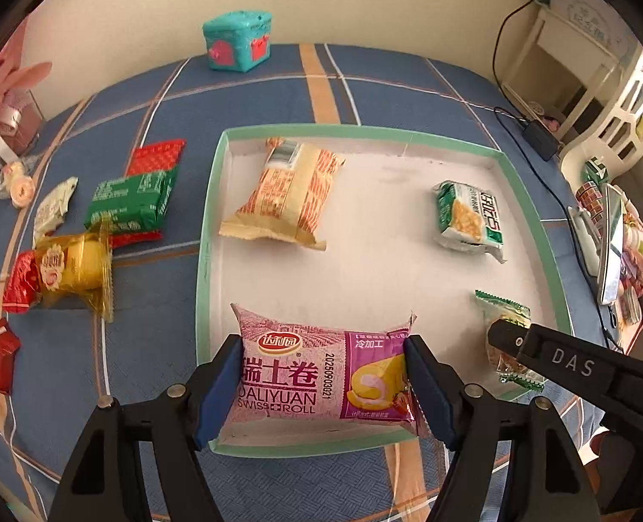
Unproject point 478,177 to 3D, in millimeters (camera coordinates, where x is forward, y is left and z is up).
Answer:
(240, -172, 94)

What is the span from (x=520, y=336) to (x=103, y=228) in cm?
28.3

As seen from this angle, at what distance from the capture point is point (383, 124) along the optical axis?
9.88 inches

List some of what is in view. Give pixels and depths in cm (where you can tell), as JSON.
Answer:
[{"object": "yellow cake packet", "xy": [76, 268]}, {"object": "green packet", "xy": [132, 203], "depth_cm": 14.9}, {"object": "green-and-white packet", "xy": [469, 216], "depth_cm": 17.8}, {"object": "green-rimmed white tray", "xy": [358, 130], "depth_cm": 20.8}, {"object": "teal box", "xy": [238, 41]}, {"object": "pink Swiss roll packet", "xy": [298, 374], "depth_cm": 9.8}]

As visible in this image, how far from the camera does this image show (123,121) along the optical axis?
0.23 m

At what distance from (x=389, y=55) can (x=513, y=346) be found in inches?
18.86

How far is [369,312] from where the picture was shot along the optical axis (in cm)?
17.1

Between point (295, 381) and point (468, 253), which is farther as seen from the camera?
point (468, 253)

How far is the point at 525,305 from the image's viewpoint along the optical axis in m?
0.19

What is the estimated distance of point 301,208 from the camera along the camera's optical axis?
0.15 metres

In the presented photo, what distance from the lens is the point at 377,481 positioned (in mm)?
124

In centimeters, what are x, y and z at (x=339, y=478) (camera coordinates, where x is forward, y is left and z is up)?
(12.4, -1.2, -13.8)

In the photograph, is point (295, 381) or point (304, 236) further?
point (304, 236)

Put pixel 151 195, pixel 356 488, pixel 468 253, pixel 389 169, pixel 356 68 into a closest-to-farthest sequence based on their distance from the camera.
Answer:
pixel 356 488 → pixel 151 195 → pixel 468 253 → pixel 389 169 → pixel 356 68

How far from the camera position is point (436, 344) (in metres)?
0.17

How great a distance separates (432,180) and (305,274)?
0.15 metres

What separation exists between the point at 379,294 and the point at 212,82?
334mm

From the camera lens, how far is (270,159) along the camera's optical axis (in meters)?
0.17
